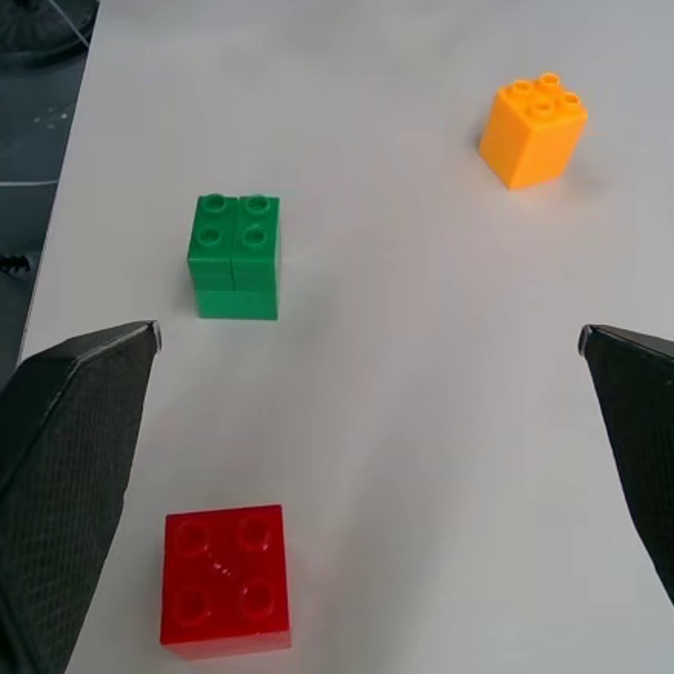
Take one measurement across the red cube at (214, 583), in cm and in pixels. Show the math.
Physical span ~ 2.9 cm
Edge pixels: (163, 586), (284, 579)
Span in pixels = sqrt((284 - 163)**2 + (586 - 579)**2) = 121 px
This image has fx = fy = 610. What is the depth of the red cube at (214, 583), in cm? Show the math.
Distance = focal length * physical span / span in pixels = 610 * 2.9 / 121 = 14.6 cm
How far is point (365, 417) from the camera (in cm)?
21.3
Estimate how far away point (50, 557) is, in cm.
6.3
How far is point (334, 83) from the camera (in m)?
0.327
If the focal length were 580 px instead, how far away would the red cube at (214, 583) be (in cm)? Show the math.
Distance = focal length * physical span / span in pixels = 580 * 2.9 / 121 = 13.9 cm
